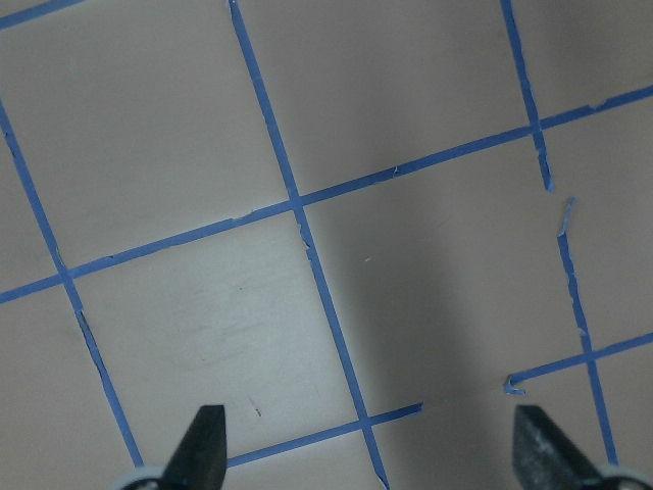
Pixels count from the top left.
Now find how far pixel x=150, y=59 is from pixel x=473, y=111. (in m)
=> 0.310 m
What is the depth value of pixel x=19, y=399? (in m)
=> 0.489 m
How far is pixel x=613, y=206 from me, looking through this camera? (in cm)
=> 46.7 cm
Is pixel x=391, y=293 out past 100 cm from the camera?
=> no
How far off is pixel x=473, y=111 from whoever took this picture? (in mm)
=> 452 mm
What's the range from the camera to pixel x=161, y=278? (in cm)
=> 47.2 cm
